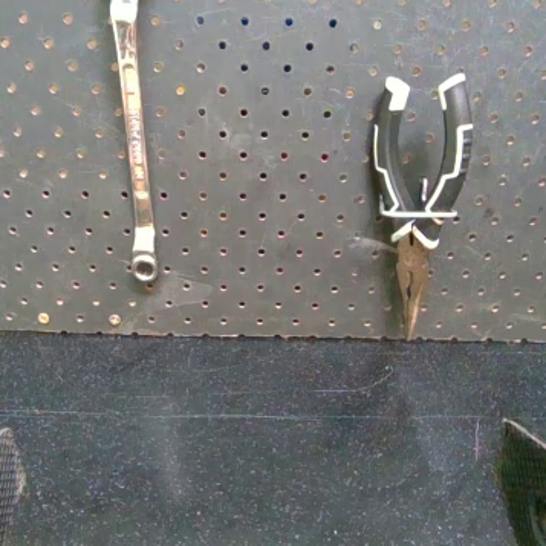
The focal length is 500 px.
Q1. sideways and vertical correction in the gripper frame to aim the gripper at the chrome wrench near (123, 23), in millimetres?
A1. left 84 mm / up 75 mm

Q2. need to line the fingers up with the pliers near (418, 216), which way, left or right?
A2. right

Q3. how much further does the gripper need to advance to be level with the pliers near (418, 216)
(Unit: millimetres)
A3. roughly 212 mm

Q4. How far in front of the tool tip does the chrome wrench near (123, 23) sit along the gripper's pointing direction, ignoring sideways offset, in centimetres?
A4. roughly 23.3 cm

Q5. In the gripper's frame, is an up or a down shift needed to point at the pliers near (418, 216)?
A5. down

